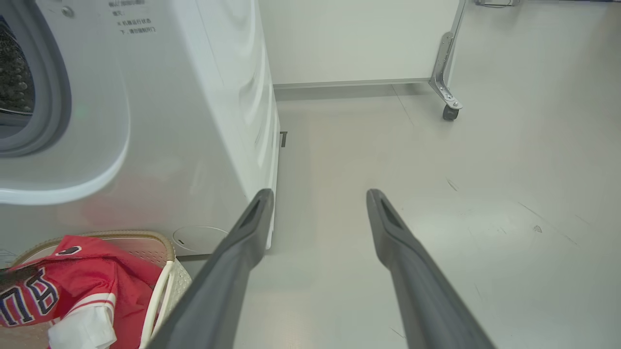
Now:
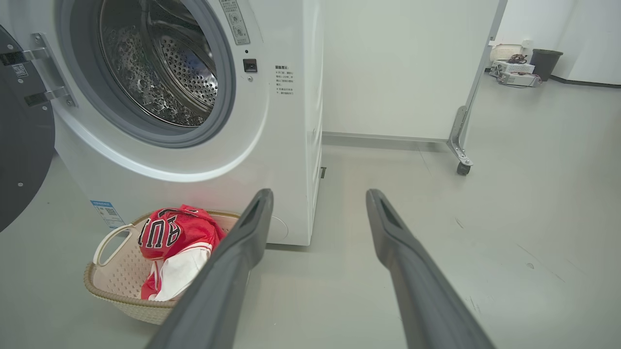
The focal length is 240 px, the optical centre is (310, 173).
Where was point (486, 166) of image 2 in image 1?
[475, 107]
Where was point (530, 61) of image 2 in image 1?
out of view
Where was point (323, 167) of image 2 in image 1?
[283, 132]
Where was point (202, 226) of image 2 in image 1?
[91, 270]
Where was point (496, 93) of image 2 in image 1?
[474, 16]
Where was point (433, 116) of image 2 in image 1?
[412, 50]
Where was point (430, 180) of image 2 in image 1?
[412, 132]
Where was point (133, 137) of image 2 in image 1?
out of view
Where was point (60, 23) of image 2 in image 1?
out of view
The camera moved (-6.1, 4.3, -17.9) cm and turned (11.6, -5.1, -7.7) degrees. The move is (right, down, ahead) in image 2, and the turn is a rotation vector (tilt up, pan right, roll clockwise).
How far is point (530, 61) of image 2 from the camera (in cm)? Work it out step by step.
Match in image 1: out of view, so can't triangulate
Estimated depth ≈ 234.3 cm
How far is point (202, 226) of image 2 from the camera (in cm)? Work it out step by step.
Match in image 1: (91, 270)
Lens distortion: too large to triangulate
Estimated depth ≈ 47.6 cm
